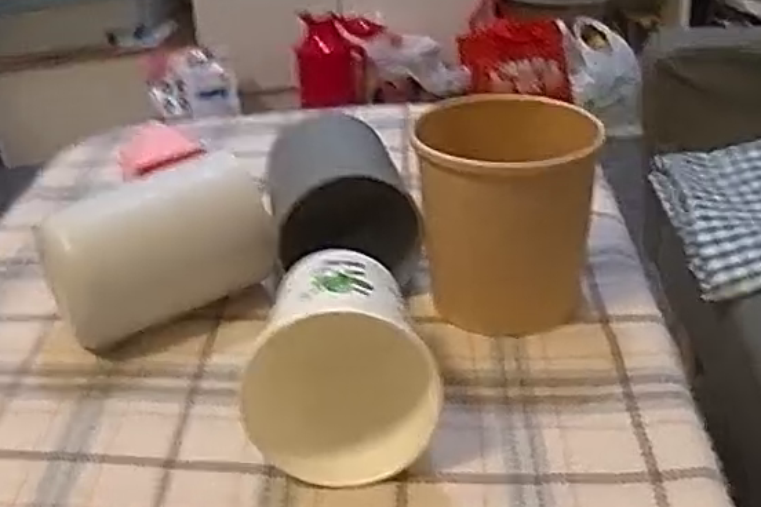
Would the brown paper cup at <509, 212> be left of centre in a horizontally flipped copy of this image?
Options: no | yes
yes
If the robot pushed the brown paper cup at <509, 212> sideways toward the white leaf-printed paper cup at <343, 385>, would it push to the right or left, as seen by the camera?
Options: left | right
left
Sweeping upward from the bottom border of the picture, would the brown paper cup at <509, 212> be reached after the white leaf-printed paper cup at <343, 385>?
Options: yes | no
yes
